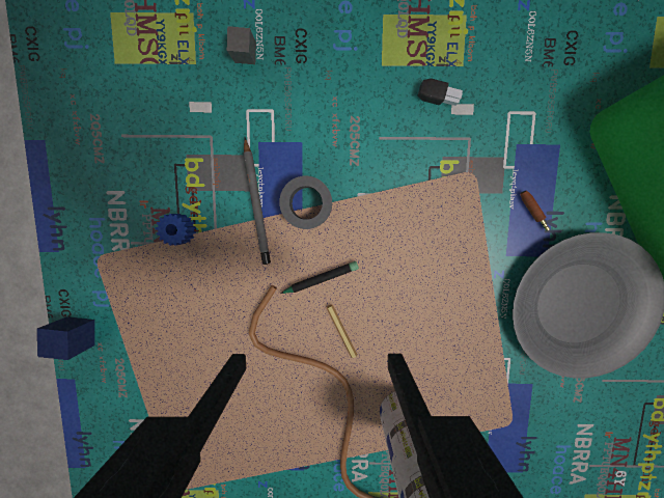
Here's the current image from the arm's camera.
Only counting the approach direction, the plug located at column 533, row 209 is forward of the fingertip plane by 5.4 in.
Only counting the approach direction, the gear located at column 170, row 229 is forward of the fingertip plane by 5.2 in.
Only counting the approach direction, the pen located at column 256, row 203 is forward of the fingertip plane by 5.3 in.
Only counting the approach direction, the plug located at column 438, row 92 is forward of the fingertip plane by 5.3 in.
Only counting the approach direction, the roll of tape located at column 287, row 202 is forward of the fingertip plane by 4.9 in.
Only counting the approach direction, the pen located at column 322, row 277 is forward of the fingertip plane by 5.2 in.
